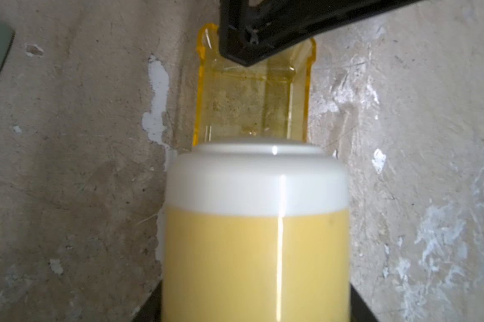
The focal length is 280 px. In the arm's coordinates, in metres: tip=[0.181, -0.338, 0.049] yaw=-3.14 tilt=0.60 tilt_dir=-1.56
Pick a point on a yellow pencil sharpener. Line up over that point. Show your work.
Yellow pencil sharpener: at (255, 248)
Spot straight below the gripper: (258, 249)
Error right in the image ≈ 0.000 m
Error up in the image ≈ 0.020 m
Image right, in the arm's axes = (cos(yaw), sin(yaw)) = (cos(-3.14), sin(-3.14)) = (-1.000, -0.002)
Image up, in the arm's axes = (-sin(yaw), cos(yaw)) = (0.002, -1.000)
Move = error right × image right + error up × image up = 0.000 × (-1.000, -0.002) + 0.020 × (0.002, -1.000) = (0.000, -0.020) m
Target = tip + move = (0.181, -0.338) + (0.000, -0.020) = (0.181, -0.358) m
Length of the move = √(0.000² + (-0.020)²) = 0.02000 m
Lined up before the move (within 0.02 m)? 0.02000 ≥ 0.02, so no
